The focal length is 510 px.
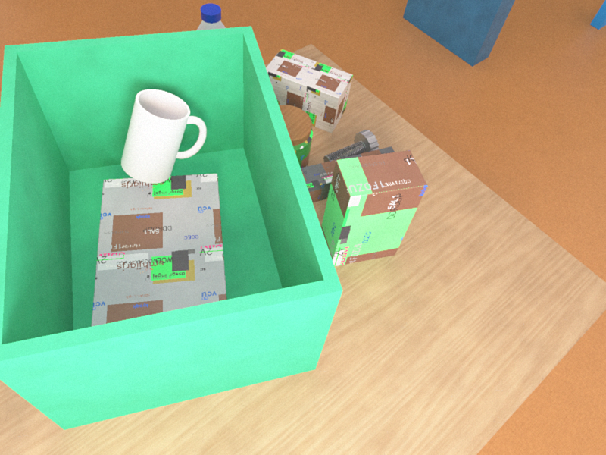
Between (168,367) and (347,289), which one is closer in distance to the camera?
(168,367)

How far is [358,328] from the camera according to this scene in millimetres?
681

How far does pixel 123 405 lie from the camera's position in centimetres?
56.1

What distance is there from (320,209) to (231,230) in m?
0.142

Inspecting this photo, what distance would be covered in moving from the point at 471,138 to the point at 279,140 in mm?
1439

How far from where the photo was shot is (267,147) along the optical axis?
62.9cm

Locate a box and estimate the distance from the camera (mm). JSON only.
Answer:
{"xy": [371, 205], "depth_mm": 622}

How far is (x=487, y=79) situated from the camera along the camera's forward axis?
2.031 m

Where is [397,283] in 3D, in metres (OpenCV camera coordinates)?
(0.135, 0.081, 0.726)

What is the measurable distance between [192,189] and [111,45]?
0.205 metres

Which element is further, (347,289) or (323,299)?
(347,289)

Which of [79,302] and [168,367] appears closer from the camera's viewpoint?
[168,367]

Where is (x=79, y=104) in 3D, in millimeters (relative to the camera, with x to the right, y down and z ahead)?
(-303, -166, 684)

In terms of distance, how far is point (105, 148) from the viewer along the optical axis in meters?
0.761

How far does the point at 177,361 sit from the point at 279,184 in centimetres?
22.9

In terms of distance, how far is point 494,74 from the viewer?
205.2 centimetres

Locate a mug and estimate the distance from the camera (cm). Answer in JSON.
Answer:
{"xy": [157, 136], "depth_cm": 63.6}

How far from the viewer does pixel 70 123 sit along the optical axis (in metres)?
0.706

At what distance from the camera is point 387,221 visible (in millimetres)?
664
